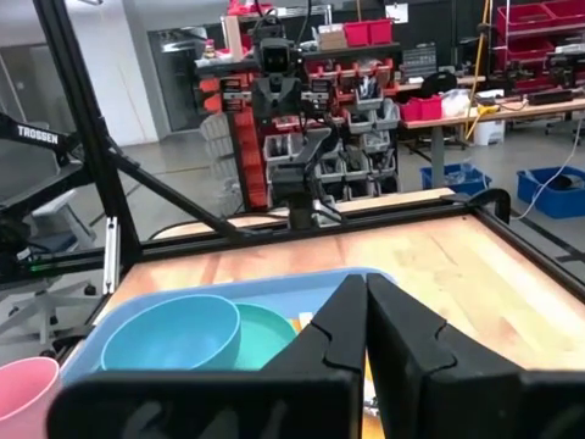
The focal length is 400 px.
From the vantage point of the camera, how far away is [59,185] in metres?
0.84

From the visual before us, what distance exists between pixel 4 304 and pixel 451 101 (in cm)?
294.7

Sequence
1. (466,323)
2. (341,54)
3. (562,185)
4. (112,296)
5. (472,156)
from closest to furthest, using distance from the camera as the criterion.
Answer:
(466,323), (112,296), (341,54), (562,185), (472,156)

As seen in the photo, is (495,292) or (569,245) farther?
(569,245)

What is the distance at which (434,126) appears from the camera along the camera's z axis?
2247 millimetres

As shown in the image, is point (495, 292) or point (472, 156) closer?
point (495, 292)

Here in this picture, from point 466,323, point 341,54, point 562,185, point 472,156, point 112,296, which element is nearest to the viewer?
point 466,323

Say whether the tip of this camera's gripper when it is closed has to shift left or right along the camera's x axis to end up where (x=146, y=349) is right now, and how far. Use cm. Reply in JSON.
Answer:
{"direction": "left", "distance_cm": 18.9}

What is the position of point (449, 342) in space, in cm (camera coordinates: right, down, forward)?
(2.6, 2.1, 6.4)

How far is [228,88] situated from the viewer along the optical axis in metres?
0.66

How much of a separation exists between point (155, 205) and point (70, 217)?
178.3 cm

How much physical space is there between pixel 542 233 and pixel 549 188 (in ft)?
1.25

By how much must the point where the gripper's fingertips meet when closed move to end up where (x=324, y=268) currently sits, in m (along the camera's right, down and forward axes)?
(0.040, 0.069, 0.591)

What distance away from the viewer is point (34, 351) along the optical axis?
1.99m

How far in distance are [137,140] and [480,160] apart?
4360 mm

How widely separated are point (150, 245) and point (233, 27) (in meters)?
2.17

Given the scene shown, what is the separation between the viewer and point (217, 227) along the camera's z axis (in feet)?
2.67

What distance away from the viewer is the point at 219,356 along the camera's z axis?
0.40m

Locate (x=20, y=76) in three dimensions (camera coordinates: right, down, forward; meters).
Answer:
(-3.210, -1.695, 4.892)

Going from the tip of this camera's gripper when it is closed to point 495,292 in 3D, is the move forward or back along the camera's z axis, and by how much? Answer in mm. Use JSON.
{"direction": "forward", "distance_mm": 448}

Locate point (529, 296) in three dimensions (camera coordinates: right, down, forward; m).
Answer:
(0.337, 0.110, 0.531)

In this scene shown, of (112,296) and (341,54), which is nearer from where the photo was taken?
(112,296)

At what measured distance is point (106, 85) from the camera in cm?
524.5

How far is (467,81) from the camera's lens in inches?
142.81

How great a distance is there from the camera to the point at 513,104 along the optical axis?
2.34 m

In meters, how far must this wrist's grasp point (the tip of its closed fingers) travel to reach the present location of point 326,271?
0.54

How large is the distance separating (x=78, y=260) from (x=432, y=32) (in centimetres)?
424.5
